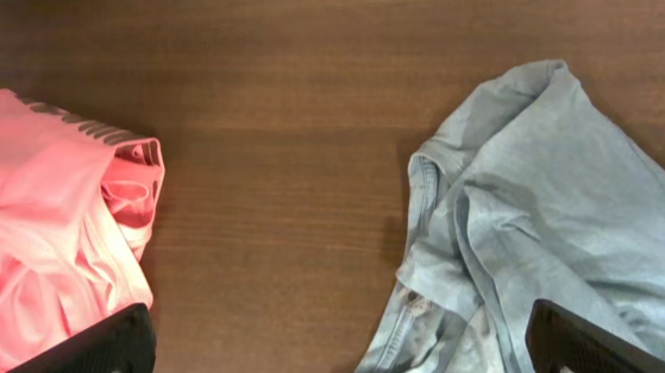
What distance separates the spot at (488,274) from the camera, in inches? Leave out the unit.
10.2

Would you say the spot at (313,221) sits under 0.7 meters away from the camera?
Yes

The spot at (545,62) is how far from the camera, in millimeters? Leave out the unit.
274

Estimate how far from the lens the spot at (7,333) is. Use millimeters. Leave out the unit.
285

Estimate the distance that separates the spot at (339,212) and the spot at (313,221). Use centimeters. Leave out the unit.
2.2

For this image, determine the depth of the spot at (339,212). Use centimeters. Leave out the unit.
31.1

